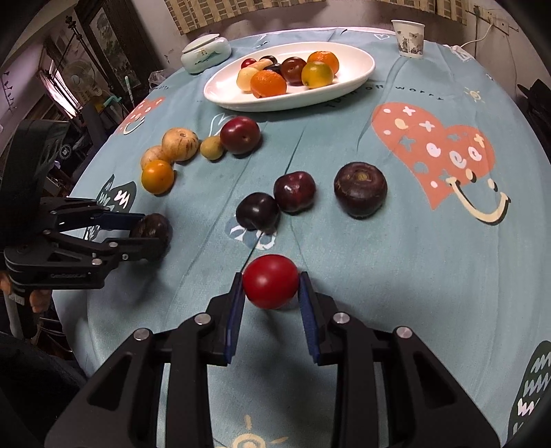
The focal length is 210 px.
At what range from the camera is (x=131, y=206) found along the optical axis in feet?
0.72

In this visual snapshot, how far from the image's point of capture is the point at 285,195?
0.15 m

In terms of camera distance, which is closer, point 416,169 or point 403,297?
point 403,297

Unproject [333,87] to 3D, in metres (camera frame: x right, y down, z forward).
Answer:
(0.061, -0.138, 0.174)

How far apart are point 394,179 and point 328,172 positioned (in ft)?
0.19

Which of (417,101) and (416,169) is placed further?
(417,101)

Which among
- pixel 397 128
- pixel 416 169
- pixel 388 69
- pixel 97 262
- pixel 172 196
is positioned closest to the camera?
pixel 97 262

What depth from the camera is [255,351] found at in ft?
0.39

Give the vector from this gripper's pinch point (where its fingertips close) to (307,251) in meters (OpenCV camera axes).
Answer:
(0.023, -0.018, 0.016)

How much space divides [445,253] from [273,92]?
231mm

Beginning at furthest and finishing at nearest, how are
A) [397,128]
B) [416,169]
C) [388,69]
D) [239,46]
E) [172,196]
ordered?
1. [239,46]
2. [388,69]
3. [172,196]
4. [397,128]
5. [416,169]

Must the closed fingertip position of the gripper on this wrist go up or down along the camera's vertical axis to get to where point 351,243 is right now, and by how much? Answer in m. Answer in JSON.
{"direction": "up", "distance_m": 0.024}

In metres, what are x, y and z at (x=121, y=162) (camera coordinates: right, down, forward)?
(-0.268, -0.112, 0.292)

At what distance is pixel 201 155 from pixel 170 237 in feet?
0.34

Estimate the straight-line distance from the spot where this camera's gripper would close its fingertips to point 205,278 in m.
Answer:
0.06

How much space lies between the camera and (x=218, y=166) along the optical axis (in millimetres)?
211

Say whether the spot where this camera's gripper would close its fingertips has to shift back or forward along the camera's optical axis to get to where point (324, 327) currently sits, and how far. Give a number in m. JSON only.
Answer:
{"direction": "back", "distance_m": 0.056}

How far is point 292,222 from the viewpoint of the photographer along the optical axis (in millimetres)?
159

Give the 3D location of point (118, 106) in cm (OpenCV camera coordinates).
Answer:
(-143.8, -110.4, 134.2)

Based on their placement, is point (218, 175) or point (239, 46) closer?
point (218, 175)

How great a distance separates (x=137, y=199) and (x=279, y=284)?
0.22 m

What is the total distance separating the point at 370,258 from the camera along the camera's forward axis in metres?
0.13

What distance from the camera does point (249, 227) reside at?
0.15m

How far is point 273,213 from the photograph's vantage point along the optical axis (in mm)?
150

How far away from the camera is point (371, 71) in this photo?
18.2cm

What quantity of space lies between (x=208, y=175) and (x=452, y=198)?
0.761ft

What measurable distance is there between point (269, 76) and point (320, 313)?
0.24 metres
